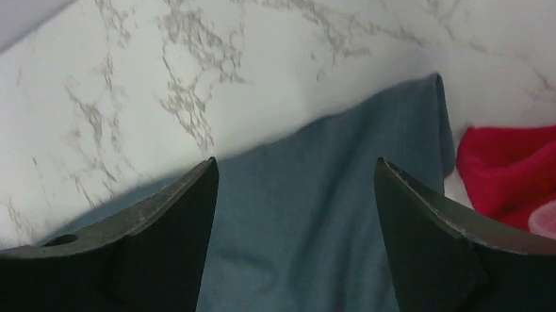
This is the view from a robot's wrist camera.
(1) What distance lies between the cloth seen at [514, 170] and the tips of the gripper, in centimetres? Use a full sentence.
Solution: From the fingertips, the distance to the cloth seen at [514, 170] comes to 8.9 cm.
